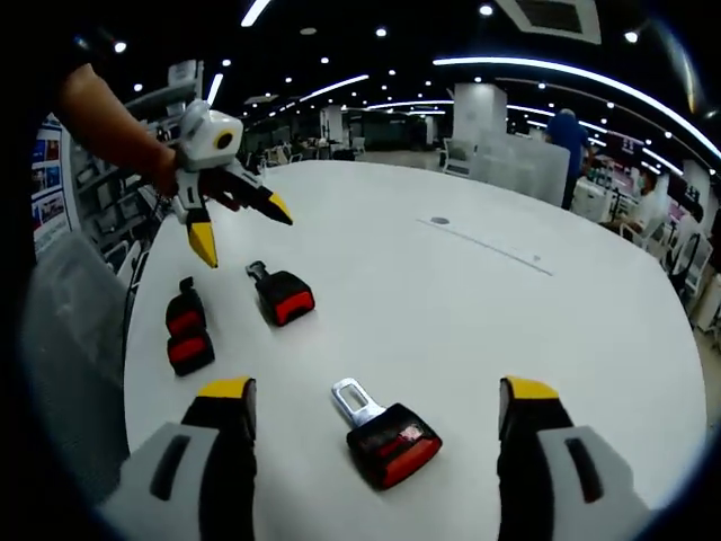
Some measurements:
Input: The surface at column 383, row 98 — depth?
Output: 518.2 centimeters
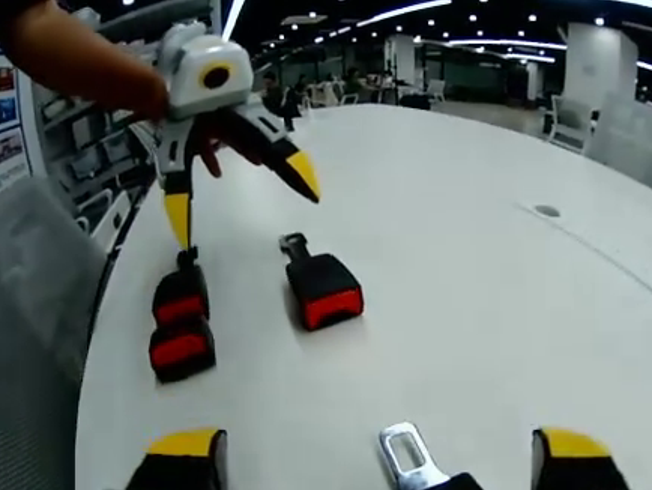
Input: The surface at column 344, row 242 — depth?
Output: 34.6 centimeters
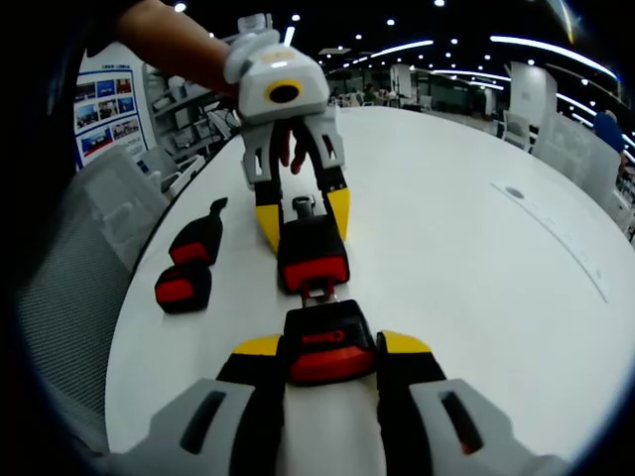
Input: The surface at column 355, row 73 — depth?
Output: 466.0 centimeters
